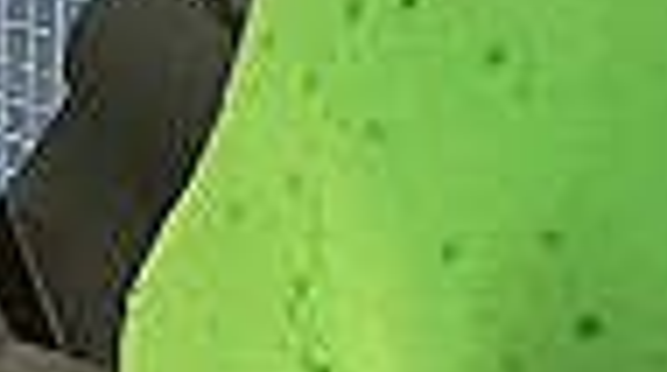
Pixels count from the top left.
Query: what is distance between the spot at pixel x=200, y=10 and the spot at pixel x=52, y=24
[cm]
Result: Estimated: 53.1 cm.
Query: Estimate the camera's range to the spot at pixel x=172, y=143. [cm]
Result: Its depth is about 36.4 cm.
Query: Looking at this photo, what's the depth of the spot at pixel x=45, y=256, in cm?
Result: That's 49.3 cm.
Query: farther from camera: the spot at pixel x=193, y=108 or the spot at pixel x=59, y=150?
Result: Probably the spot at pixel x=59, y=150.
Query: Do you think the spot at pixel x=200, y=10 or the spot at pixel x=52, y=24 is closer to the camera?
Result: The spot at pixel x=200, y=10, I think.
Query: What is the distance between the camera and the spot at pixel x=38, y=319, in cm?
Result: The camera is 49.5 cm from the spot at pixel x=38, y=319.
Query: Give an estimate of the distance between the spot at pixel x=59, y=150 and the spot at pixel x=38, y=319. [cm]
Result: 13.7 cm
